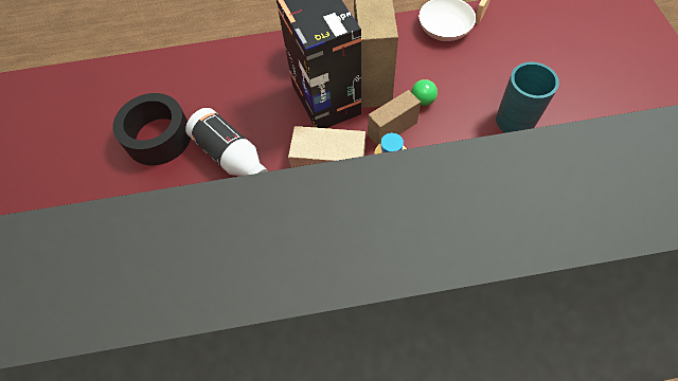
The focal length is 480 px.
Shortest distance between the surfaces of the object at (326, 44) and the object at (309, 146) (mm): 16
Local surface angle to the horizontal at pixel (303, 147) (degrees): 0
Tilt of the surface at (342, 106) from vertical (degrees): 0
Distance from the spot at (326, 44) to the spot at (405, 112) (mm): 170
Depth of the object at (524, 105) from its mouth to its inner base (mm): 92
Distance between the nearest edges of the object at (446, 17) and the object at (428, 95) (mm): 107
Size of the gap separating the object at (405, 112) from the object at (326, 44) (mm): 40
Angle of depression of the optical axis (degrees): 62
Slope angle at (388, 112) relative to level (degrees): 0
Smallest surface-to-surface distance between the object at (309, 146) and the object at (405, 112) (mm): 13
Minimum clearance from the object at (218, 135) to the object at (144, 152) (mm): 6
